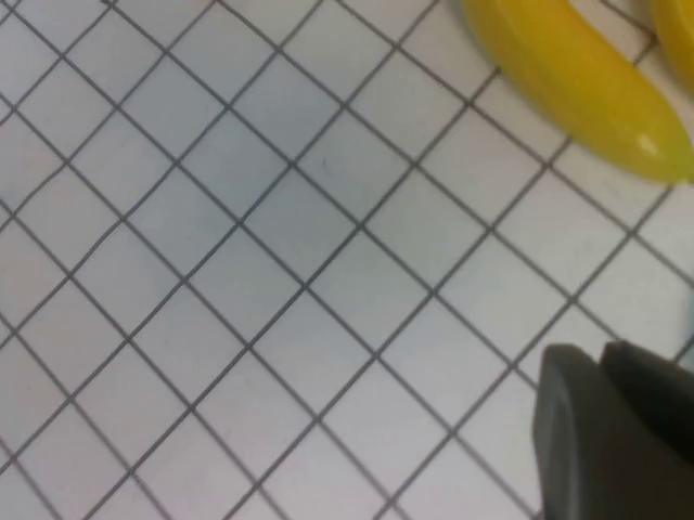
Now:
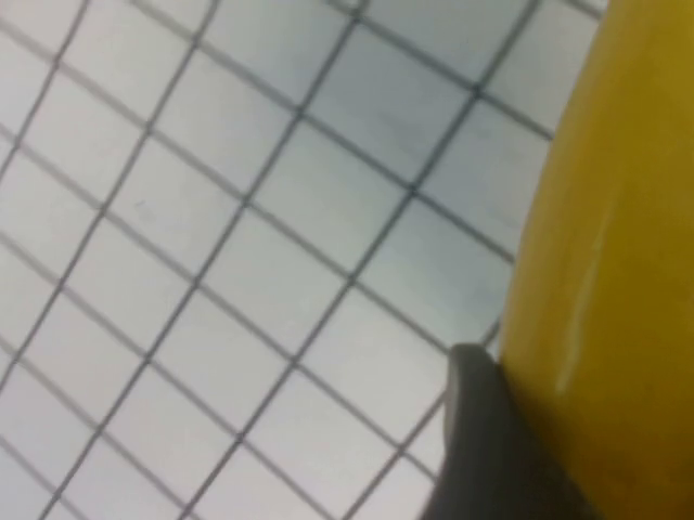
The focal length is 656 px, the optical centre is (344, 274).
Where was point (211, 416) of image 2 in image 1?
[360, 341]
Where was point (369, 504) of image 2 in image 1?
[492, 411]
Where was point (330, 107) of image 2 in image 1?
[483, 122]
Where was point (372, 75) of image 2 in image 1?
[516, 104]
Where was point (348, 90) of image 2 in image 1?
[498, 112]
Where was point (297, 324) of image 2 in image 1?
[443, 271]
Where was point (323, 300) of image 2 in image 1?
[466, 254]
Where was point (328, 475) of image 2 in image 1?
[458, 388]
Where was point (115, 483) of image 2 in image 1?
[263, 397]
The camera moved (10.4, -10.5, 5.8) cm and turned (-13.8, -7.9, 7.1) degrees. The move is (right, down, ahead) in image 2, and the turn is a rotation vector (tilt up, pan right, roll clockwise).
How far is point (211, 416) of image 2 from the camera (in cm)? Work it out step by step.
In image 1: (360, 341)
Lens distortion: small
With the camera's turn undone = (360, 341) rotated by (13.8, 7.9, -7.1) degrees = (450, 174)
Parallax in y = 174 - 416 = -242 px
Pixels from centre = 174 - 274 = -100 px
Depth = (focal length · move down - pixels from centre · move ahead) / parallax = (656 · (-10.5) - (-100) · 5.8) / (-242) = (-6888 - (-580)) / (-242) = -6308 / (-242) = 26.1 cm
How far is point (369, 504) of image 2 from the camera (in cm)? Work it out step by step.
In image 1: (492, 411)
Lens distortion: small
With the camera's turn undone = (492, 411) rotated by (13.8, 7.9, -7.1) degrees = (594, 228)
Parallax in y = 228 - 504 = -276 px
Pixels from centre = 228 - 274 = -46 px
Depth = (focal length · move down - pixels from centre · move ahead) / parallax = (656 · (-10.5) - (-46) · 5.8) / (-276) = (-6888 - (-266.8)) / (-276) = -6621.2 / (-276) = 24.0 cm
